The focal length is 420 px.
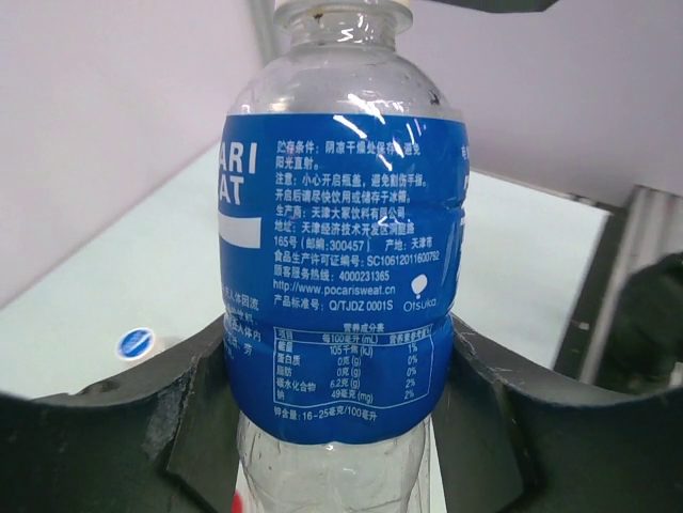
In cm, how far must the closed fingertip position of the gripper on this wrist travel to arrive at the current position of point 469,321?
41.6

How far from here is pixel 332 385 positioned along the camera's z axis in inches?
3.65

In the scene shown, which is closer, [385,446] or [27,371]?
[385,446]

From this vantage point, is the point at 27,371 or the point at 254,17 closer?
the point at 27,371

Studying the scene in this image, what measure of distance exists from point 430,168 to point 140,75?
0.736 m

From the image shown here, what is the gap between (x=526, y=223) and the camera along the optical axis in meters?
0.626

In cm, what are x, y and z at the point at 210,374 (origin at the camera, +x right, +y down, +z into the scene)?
(-3.1, 2.6, 9.5)

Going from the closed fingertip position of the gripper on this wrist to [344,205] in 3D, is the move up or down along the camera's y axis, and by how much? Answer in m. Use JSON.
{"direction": "up", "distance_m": 0.028}

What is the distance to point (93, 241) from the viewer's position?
69.5 cm

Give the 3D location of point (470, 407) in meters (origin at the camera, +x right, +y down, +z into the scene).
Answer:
(0.028, 0.034, 0.094)

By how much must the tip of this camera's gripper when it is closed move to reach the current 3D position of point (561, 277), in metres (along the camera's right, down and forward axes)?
(0.294, 0.006, 0.410)

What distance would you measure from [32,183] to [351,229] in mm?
690

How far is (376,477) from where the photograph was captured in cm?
10.9

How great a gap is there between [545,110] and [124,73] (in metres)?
0.663

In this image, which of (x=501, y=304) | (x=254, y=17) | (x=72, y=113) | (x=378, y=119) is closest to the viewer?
(x=378, y=119)

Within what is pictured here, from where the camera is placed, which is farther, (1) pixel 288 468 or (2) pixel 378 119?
(1) pixel 288 468

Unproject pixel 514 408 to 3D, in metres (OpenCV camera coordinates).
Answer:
(0.029, 0.025, 0.070)

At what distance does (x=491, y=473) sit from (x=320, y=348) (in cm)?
4.2

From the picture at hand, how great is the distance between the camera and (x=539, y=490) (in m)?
0.066

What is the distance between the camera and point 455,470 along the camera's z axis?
106 millimetres

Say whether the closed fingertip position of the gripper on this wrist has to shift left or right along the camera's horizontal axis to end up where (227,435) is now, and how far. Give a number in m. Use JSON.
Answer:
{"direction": "left", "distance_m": 0.029}

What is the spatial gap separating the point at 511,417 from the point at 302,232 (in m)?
0.051

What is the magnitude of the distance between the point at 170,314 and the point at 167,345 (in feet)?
0.812

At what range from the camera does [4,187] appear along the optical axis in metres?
0.569

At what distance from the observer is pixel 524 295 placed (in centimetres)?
54.7

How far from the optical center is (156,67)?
0.688 m

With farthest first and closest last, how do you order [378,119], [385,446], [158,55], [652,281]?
[158,55] → [652,281] → [385,446] → [378,119]
